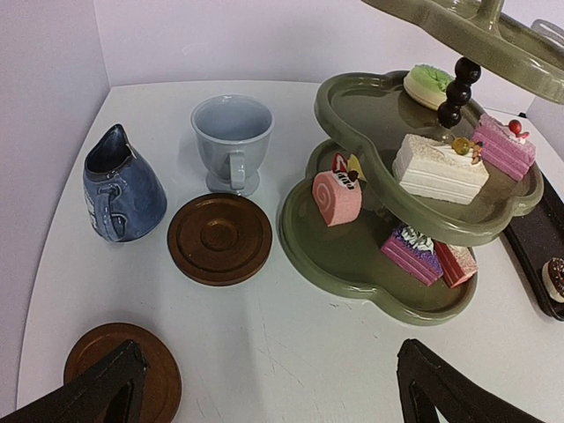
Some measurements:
Question: I want to know how far point (x=374, y=137) is from the camera. Answer in meters. Answer in JSON.
Answer: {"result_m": 0.239}

Question: Point (x=70, y=373) further away than point (x=98, y=90)? Answer in JSON.
Answer: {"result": false}

Question: Can you measure point (x=374, y=137) to point (x=241, y=230)? Answer in meters. Answer in JSON.
Answer: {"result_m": 0.163}

Question: Can you tell how far the dark-blue cup seen at (x=119, y=185) is from the camera? Answer in meters. Answer in JSON.
Answer: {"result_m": 0.253}

Question: What's the depth of point (x=190, y=94) in this frame? Answer in meters. Answer in JSON.
Answer: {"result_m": 0.488}

Question: Tell me the distance from the viewpoint to point (x=241, y=230). Answer in meters. Answer in JSON.
Answer: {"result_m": 0.313}

Question: How far away from the viewer does point (x=41, y=288) sit? Answer in meters. Answer in JSON.
Answer: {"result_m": 0.246}

